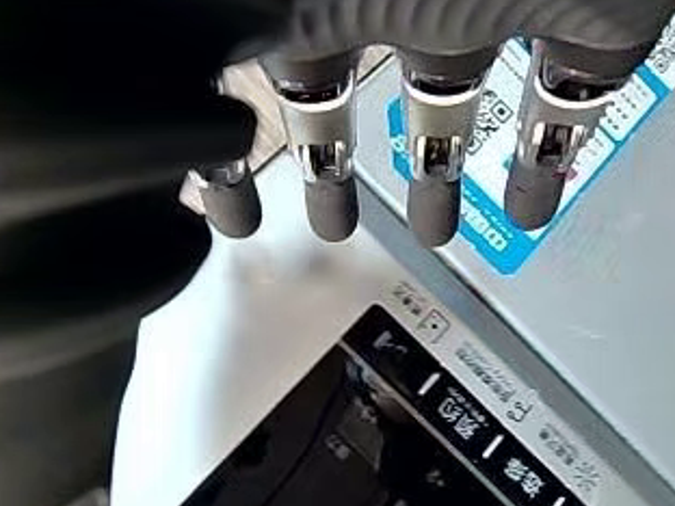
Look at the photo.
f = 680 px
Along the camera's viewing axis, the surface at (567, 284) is 23.2 centimeters out.
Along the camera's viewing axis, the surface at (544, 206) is 17.1 centimeters out.
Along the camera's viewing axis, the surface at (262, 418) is 19.6 centimeters out.
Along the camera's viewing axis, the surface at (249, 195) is 19.0 centimeters out.
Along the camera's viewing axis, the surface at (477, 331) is 21.9 centimeters out.
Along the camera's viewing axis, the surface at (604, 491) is 21.5 centimeters out.
